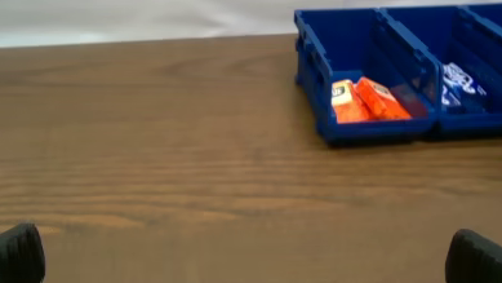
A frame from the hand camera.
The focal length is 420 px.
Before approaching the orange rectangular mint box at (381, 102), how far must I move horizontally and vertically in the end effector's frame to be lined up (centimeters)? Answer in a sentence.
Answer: Move 11.6 cm right and 10.2 cm down.
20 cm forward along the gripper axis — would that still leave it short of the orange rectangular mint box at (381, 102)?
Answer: Yes.
